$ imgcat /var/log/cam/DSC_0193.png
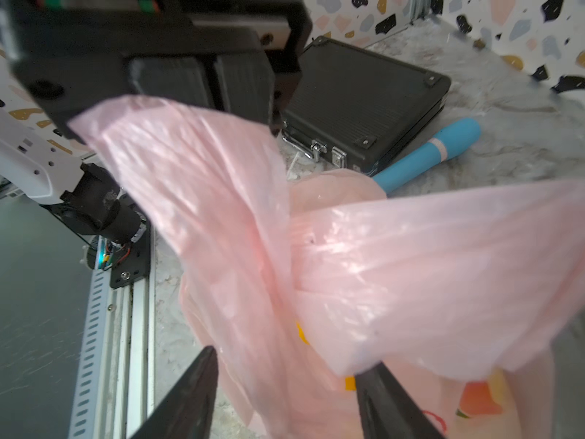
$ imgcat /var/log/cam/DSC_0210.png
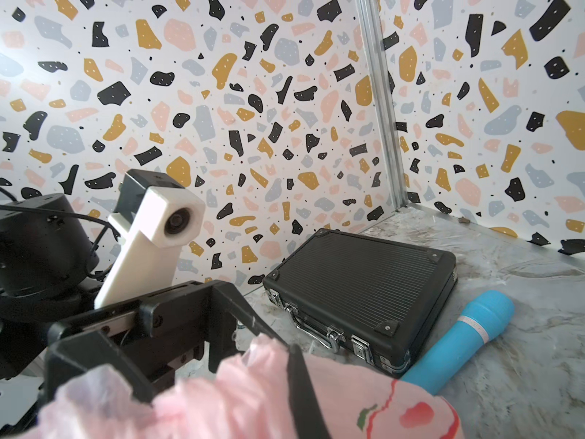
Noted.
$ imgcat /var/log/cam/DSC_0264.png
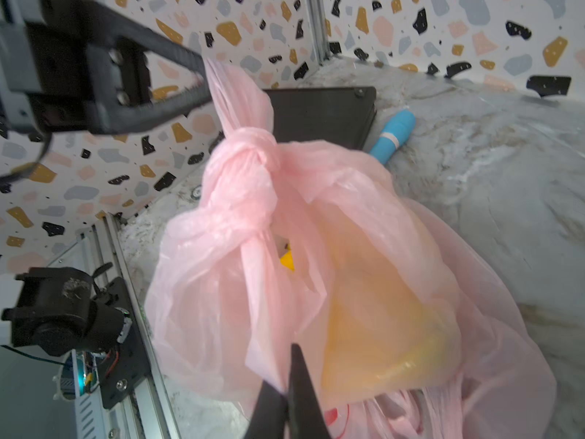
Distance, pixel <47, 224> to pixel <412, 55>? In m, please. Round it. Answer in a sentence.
From pixel <47, 224> to pixel <412, 55> it is 0.89 m.
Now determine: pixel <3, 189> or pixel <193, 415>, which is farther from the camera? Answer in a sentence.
Between pixel <3, 189> and pixel <193, 415>, the more distant from the lens is pixel <3, 189>.
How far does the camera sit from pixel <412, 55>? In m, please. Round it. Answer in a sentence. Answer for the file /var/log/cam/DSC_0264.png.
Relative to the camera, pixel <412, 55> sits at a depth of 0.56 m.
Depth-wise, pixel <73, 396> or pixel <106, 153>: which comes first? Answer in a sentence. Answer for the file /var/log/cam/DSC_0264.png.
Pixel <73, 396> and pixel <106, 153> differ in depth, and the closer of them is pixel <73, 396>.
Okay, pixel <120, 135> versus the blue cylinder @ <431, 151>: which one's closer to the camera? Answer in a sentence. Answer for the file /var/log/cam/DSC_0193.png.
Between pixel <120, 135> and the blue cylinder @ <431, 151>, the one closer to the camera is pixel <120, 135>.
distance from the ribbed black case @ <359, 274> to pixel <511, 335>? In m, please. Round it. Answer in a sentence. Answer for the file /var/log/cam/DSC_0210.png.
Between the ribbed black case @ <359, 274> and pixel <511, 335>, the distance is 0.21 m.
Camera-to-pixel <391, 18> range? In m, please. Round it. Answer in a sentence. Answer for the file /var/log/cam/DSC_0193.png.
The distance between the lens and pixel <391, 18> is 0.63 m.
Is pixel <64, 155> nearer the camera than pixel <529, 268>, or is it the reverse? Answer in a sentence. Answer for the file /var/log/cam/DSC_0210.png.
Comparing pixel <64, 155> and pixel <529, 268>, the smaller distance from the camera belongs to pixel <529, 268>.
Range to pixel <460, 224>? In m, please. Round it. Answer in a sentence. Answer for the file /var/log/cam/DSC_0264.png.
In camera coordinates, pixel <460, 224> has a depth of 0.34 m.
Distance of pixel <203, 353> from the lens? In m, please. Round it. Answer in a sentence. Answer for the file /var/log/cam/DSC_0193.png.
The estimated depth of pixel <203, 353> from the camera is 0.09 m.
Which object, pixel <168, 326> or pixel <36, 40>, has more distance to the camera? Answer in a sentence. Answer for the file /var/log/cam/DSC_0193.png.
Of pixel <168, 326> and pixel <36, 40>, the one sitting further away is pixel <168, 326>.
